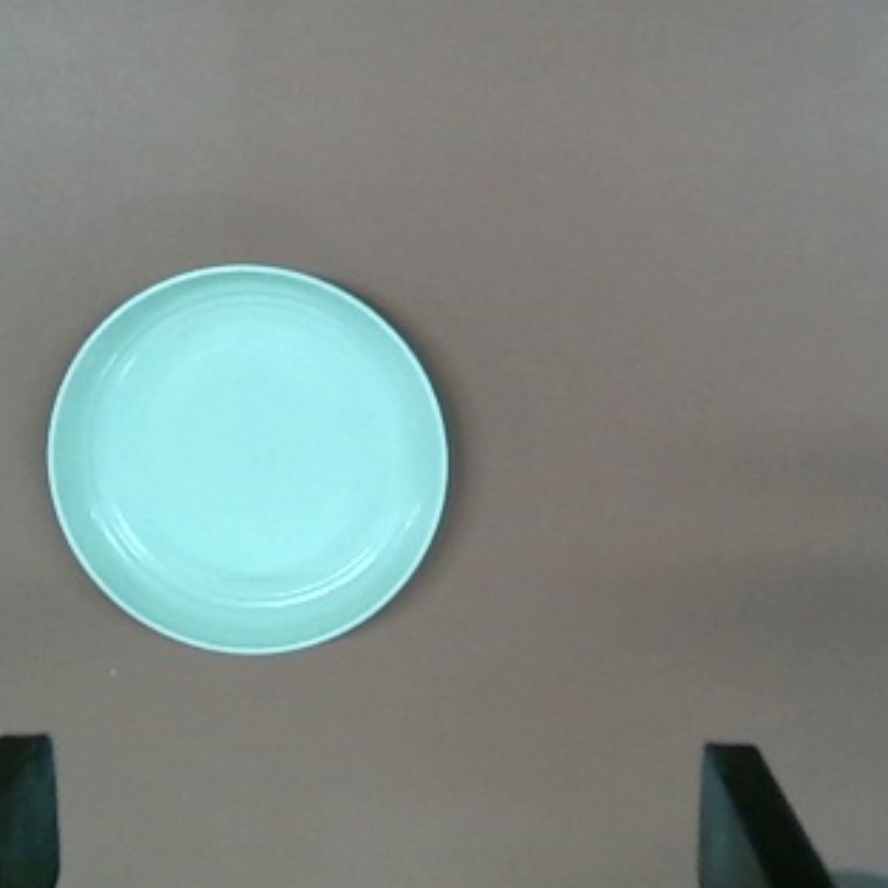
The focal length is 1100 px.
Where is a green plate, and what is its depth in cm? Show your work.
Position in the image: (248, 458)
Endpoints: (46, 459), (449, 459)
Size in pixels = 449 - 46 = 403 px
True size ≈ 20.1 cm
Depth = focal length · true size / size in pixels = 1100 · 20.1 / 403 = 54.9 cm
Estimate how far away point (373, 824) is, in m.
0.60
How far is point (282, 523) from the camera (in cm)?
57.1
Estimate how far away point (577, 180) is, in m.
0.55
